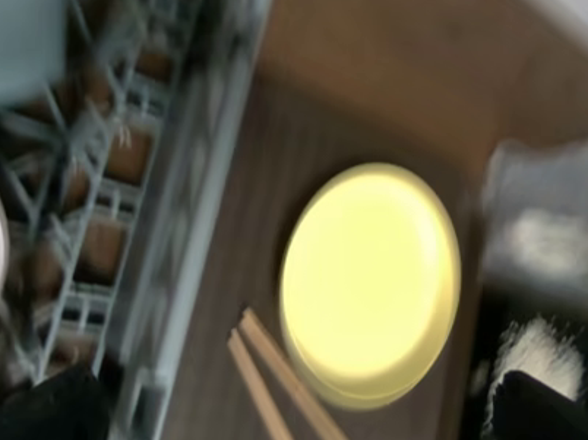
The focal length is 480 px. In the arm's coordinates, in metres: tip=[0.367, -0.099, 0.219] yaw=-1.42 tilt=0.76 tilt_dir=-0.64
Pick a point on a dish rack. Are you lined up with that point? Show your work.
Dish rack: at (157, 85)
Where the gripper would land if it went straight down: (90, 294)
Gap right in the image ≈ 0.035 m
Gap up in the image ≈ 0.127 m
Image right, in the arm's axes = (cos(yaw), sin(yaw)) = (cos(-1.42), sin(-1.42)) = (0.150, -0.989)
Image up, in the arm's axes = (-sin(yaw), cos(yaw)) = (0.989, 0.150)
Move = gap right × image right + gap up × image up = 0.035 × (0.150, -0.989) + 0.127 × (0.989, 0.150) = (0.131, -0.016) m
Goal = tip + move = (0.367, -0.099) + (0.131, -0.016) = (0.498, -0.115) m
Distance to move = √(0.131² + (-0.016)²) = 0.132 m
Lined up (within 0.02 m)? 0.132 ≥ 0.02, so no
